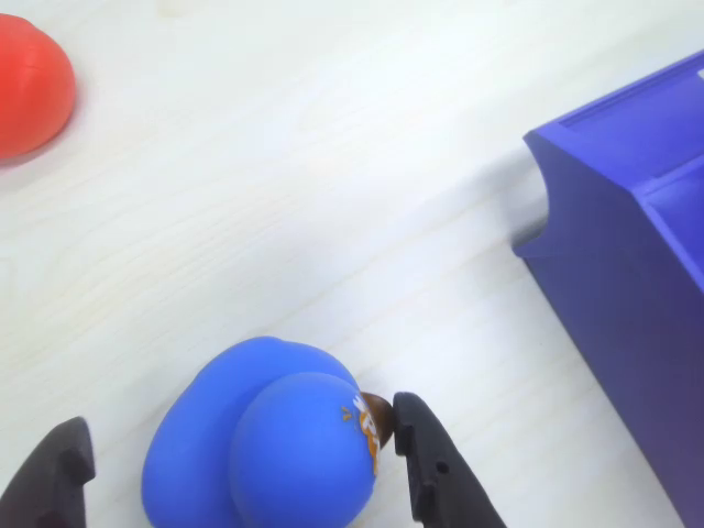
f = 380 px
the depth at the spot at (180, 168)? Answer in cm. It's roughly 14.5 cm from the lens.
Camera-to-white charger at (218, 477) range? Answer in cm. I don't see a white charger.
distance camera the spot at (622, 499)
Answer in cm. Looks like 11.1 cm.
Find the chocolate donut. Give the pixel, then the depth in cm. I'd need a view that shows the chocolate donut, and this one doesn't.
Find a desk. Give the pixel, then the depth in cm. (330, 198), 14.0 cm
